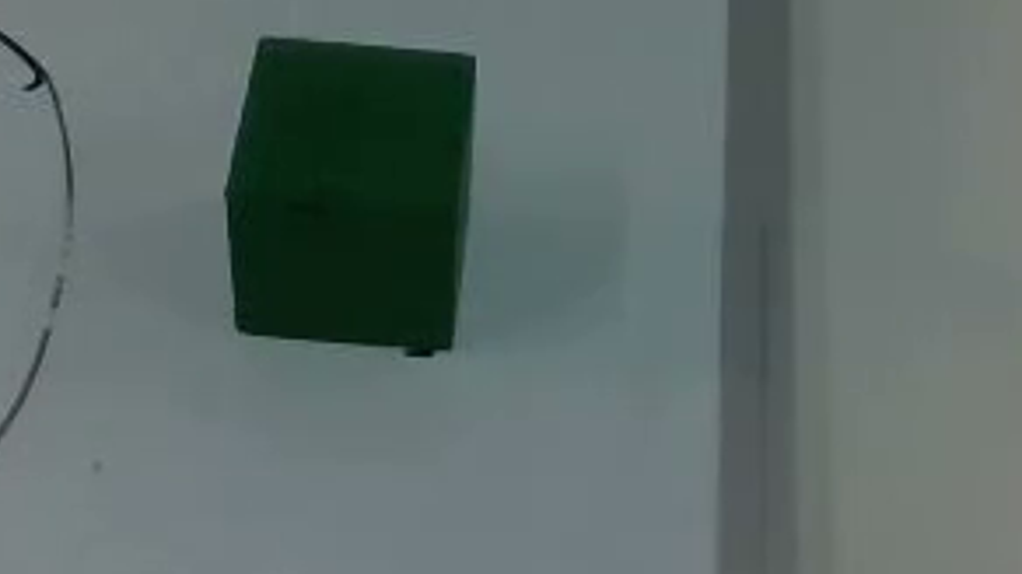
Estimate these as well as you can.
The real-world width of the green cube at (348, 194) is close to 5.0 cm.
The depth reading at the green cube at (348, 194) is 44.8 cm.
